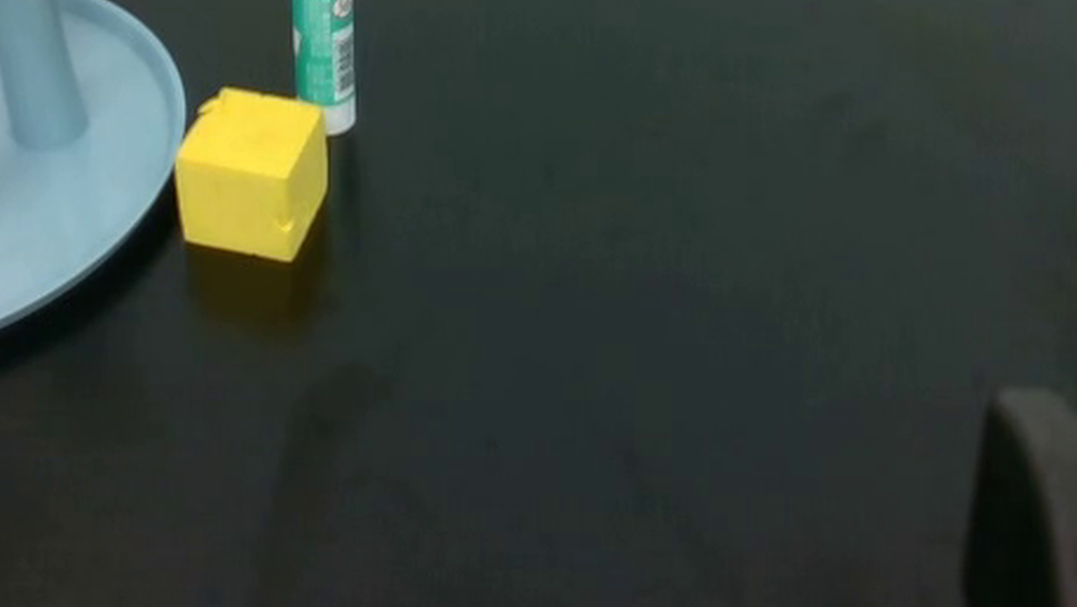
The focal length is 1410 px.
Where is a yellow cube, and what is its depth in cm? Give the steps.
Pixel: (254, 162)
Edge pixels: (237, 252), (265, 97)
Size in the image = sqrt((265 - 237)**2 + (252 - 97)**2) = 158 px
Physical size ~ 4.0 cm
Depth = focal length * physical size / size in the image = 1410 * 4.0 / 158 = 35.7 cm
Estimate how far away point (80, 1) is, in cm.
41.7
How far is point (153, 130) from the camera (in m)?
0.385
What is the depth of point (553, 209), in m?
0.379
